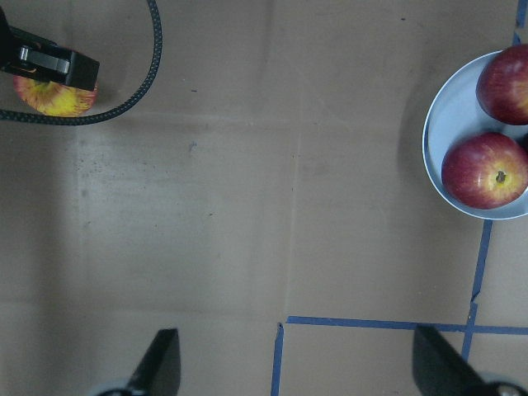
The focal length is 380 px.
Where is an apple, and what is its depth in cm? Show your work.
Pixel: (484, 168)
Edges: (484, 131), (484, 209)
Span in the image = 209 - 131 = 78 px
Actual span: about 8.0 cm
Distance from the camera = focal length * actual span / span in the image = 380 * 8.0 / 78 = 39.0 cm
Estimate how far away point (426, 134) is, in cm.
42.5
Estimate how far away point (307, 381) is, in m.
0.50
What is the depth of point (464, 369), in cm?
11.2
